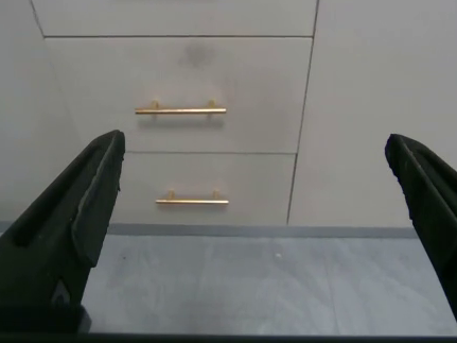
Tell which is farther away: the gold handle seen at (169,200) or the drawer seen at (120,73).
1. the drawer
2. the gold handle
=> 2. the gold handle
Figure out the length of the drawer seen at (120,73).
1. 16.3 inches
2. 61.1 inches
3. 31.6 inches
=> 1. 16.3 inches
